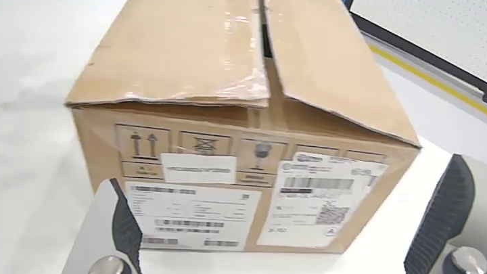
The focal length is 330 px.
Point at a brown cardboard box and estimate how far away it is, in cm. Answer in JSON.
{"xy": [226, 147], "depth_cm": 22.4}
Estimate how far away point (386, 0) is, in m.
2.303
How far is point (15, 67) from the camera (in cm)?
42.6
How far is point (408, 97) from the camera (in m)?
1.958
